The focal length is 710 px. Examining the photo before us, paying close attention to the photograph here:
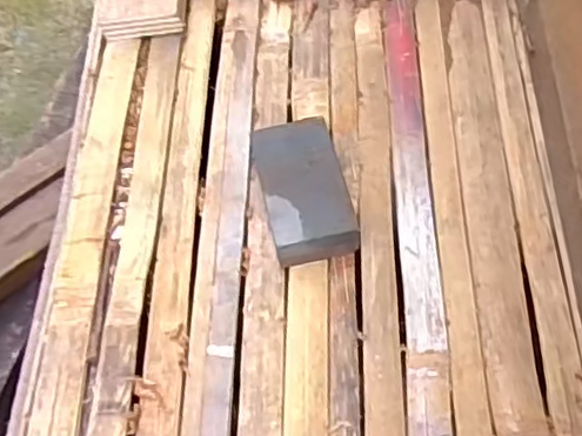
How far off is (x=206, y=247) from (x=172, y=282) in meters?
0.029

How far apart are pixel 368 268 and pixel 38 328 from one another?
18.9cm

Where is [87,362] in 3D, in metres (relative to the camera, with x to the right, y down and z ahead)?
(-0.109, 0.078, 0.393)

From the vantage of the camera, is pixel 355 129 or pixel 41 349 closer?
pixel 41 349

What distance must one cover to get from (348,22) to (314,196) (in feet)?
0.580

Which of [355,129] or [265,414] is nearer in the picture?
[265,414]

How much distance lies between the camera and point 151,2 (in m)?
0.512

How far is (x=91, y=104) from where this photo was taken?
492 mm

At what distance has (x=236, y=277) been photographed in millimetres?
419

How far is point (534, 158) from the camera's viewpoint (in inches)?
17.88

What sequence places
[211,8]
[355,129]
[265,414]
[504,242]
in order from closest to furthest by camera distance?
1. [265,414]
2. [504,242]
3. [355,129]
4. [211,8]

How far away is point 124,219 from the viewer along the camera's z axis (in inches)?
17.47

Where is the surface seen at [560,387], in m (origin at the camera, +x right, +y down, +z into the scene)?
(0.148, 0.093, 0.370)

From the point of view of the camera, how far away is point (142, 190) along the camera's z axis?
0.451 metres

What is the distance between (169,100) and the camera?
493mm

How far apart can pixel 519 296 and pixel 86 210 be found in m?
0.264

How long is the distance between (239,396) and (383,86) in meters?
0.240

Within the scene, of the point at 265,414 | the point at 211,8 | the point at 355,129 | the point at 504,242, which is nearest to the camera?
the point at 265,414

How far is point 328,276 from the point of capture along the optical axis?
417 mm

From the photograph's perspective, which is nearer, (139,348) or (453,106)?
(139,348)

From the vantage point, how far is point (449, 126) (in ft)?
1.552

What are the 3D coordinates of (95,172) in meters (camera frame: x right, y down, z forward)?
(-0.120, -0.028, 0.460)

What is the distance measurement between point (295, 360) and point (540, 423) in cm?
13.7
